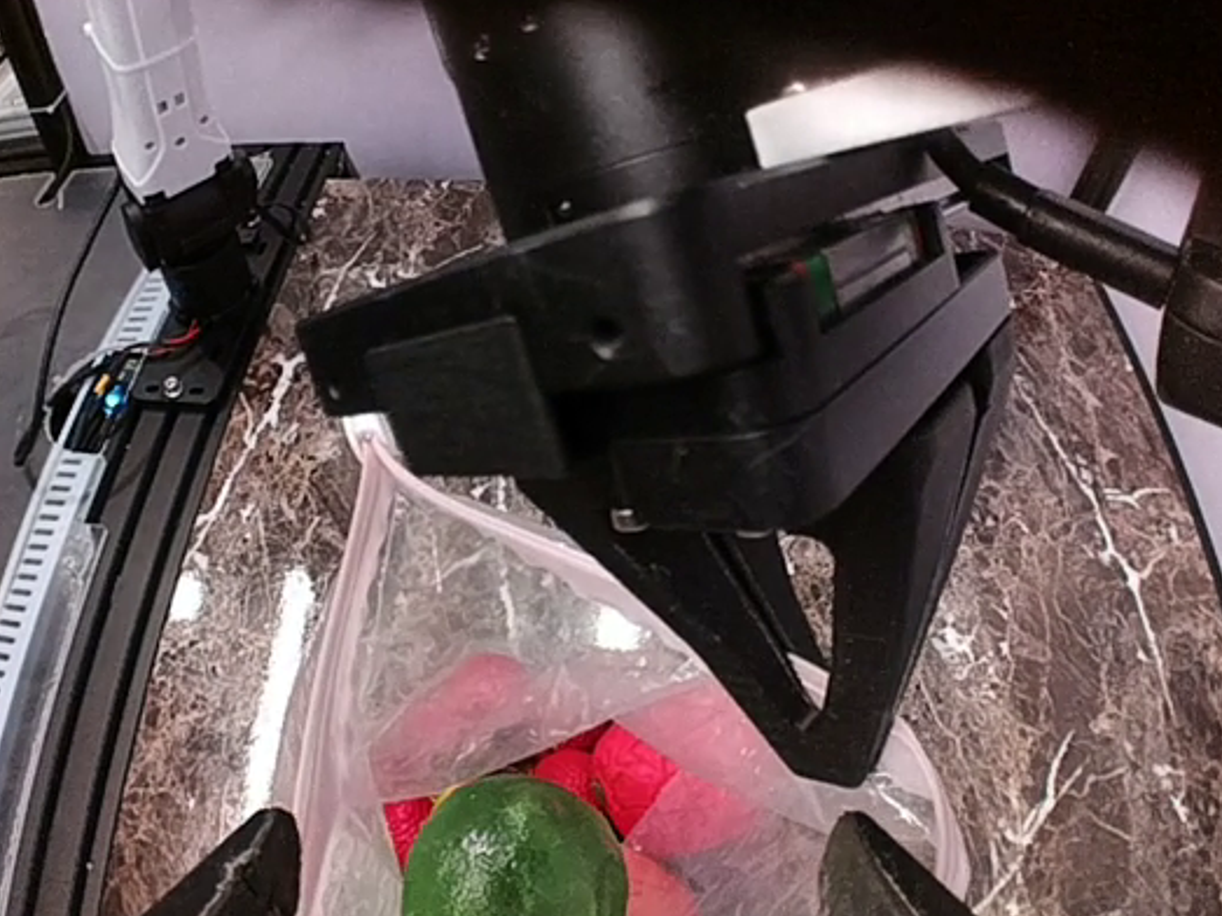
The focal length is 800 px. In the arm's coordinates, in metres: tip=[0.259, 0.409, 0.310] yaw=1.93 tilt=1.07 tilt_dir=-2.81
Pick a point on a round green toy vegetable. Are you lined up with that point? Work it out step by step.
Round green toy vegetable: at (517, 877)
Going straight down, the gripper lands at: (543, 903)
Gap right in the picture ≈ -0.006 m
Gap up in the picture ≈ 0.007 m
Picture right, in the arm's axes = (cos(yaw), sin(yaw)) = (cos(1.93), sin(1.93)) = (-0.352, 0.936)
Picture up, in the arm's axes = (-sin(yaw), cos(yaw)) = (-0.936, -0.352)
Move = gap right × picture right + gap up × picture up = -0.006 × (-0.352, 0.936) + 0.007 × (-0.936, -0.352) = (-0.004, -0.008) m
New position = tip + move = (0.259, 0.409) + (-0.004, -0.008) = (0.255, 0.401) m
Length of the move = √((-0.004)² + (-0.008)²) = 0.009 m
Lined up (within 0.02 m)? 0.009 < 0.02, so yes
